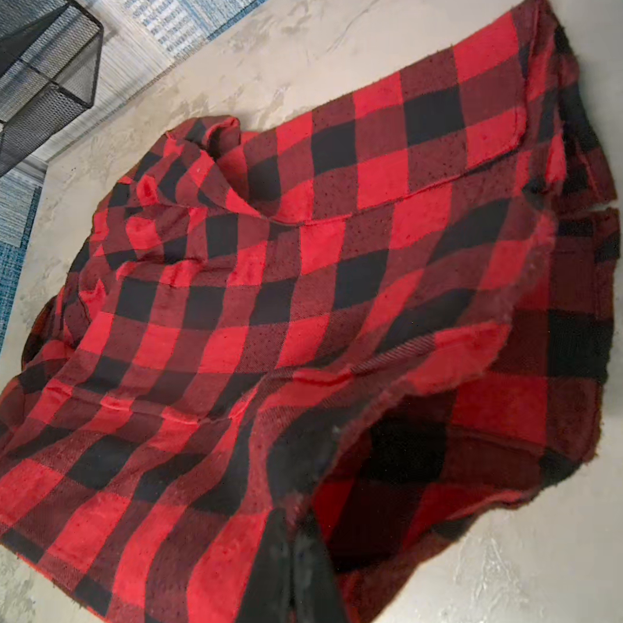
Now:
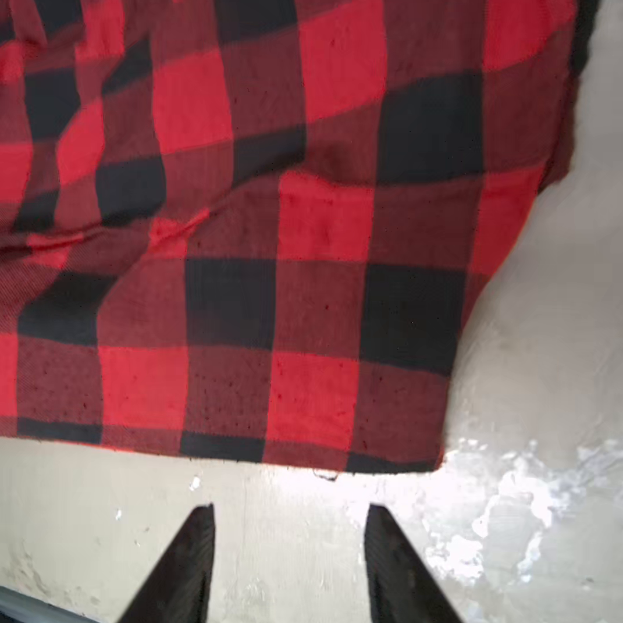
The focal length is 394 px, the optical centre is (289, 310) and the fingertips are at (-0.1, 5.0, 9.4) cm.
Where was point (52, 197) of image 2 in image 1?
[187, 378]
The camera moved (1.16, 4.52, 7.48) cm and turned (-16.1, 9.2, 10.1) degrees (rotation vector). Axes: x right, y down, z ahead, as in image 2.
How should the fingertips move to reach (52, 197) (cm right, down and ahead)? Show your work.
In image 1: (187, 378)
Lens distortion: small, but non-square pixels can throw off triangulation
Depth by eye ≈ 24.8 cm
Right of the camera ≈ -15.0 cm
Down from the camera ≈ -6.7 cm
From the fingertips = (right, down, depth) - fingertips = (-15.0, -6.7, 24.8) - (-0.1, 5.0, 9.4) = (-14.9, -11.7, 15.4) cm
Is that point where the fingertips would close? no
